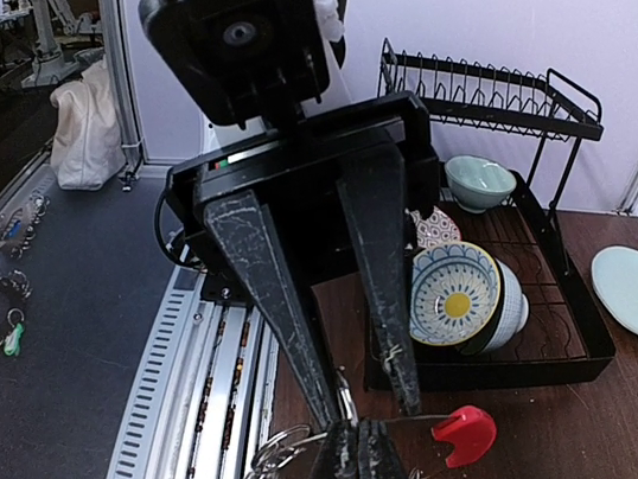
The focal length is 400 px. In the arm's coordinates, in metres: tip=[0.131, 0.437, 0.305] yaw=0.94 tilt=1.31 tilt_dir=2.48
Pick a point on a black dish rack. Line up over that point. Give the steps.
Black dish rack: at (566, 346)
Where the gripper would land: below the image
Error right in the image ~ 0.291 m
Error up in the image ~ 0.205 m
Image right, in the arm's axes = (cos(yaw), sin(yaw)) = (cos(0.94), sin(0.94)) = (0.590, 0.808)
Image up, in the arm's axes = (-sin(yaw), cos(yaw)) = (-0.808, 0.590)
Move = error right * image right + error up * image up = 0.291 * (0.590, 0.808) + 0.205 * (-0.808, 0.590) = (0.006, 0.356) m
Goal = tip + move = (0.131, 0.437) + (0.006, 0.356) = (0.137, 0.793) m
Length of the move = sqrt(0.006**2 + 0.356**2) = 0.356 m
Lined up already (within 0.02 m)? 0.356 >= 0.02, so no
